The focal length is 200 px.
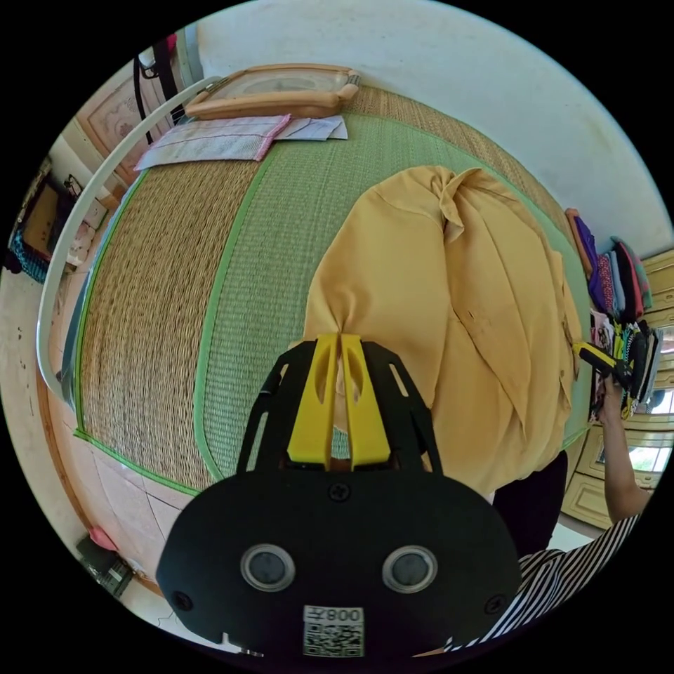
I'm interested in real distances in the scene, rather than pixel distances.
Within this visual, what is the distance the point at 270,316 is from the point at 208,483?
0.259m

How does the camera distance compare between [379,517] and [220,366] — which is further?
[220,366]

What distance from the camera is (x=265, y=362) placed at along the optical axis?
0.768ft

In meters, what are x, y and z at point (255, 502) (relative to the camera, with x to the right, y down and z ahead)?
(-0.025, 0.046, 0.043)

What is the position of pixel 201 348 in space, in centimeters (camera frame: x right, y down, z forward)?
(-18.4, 0.6, 22.5)

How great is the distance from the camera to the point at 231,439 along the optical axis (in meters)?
0.217

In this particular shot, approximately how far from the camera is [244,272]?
0.238m

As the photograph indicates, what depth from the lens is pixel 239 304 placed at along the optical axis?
0.770 feet

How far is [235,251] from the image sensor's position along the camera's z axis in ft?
0.780

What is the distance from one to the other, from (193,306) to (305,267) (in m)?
0.167

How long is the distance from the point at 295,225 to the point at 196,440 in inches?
13.22

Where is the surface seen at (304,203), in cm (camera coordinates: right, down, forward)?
(-5.4, -21.1, 25.2)

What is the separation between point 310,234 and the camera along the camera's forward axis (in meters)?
0.252

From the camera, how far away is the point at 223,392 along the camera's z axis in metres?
0.223

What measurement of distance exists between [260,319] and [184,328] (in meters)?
0.116

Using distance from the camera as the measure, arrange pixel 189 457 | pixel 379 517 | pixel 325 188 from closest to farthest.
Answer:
pixel 379 517
pixel 189 457
pixel 325 188

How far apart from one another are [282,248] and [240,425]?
24.1cm

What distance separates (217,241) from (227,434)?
27.4 centimetres

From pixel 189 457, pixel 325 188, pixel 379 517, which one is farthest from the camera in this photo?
pixel 325 188

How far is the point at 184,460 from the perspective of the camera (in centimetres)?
20.6

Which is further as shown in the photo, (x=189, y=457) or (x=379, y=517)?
(x=189, y=457)

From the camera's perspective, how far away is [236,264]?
23.7 centimetres
